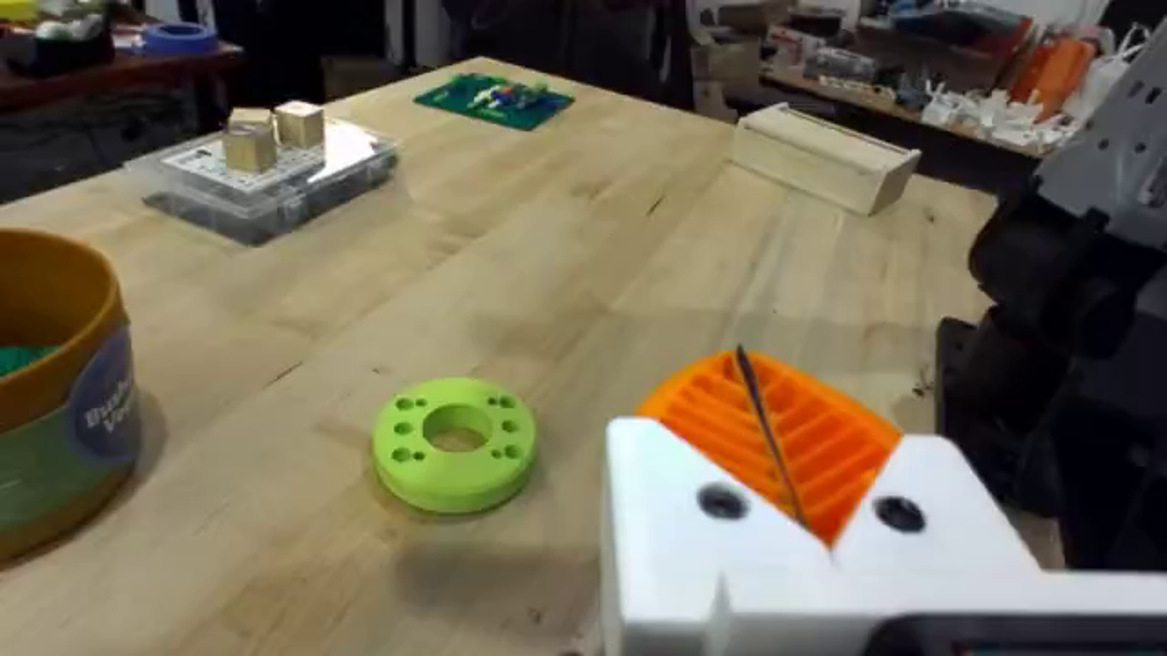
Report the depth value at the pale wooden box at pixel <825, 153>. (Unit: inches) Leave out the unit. 28.7
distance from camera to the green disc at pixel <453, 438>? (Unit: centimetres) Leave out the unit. 37.5
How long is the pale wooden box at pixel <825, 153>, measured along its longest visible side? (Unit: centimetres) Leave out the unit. 20.0
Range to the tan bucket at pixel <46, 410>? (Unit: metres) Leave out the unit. 0.258
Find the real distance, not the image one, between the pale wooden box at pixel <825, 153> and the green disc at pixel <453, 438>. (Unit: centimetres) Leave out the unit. 55.6
